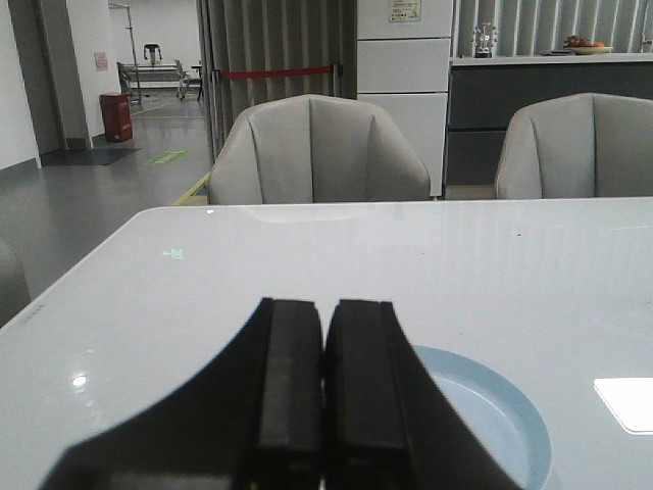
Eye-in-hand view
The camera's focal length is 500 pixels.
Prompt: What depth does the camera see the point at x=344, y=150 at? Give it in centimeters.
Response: Roughly 118.8 centimeters.

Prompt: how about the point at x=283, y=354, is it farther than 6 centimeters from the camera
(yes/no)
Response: Yes.

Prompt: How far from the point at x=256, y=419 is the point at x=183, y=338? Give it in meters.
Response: Roughly 0.455 meters.

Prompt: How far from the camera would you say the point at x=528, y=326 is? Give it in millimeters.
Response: Roughly 504 millimeters.

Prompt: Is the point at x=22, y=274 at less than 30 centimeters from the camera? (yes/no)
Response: No.

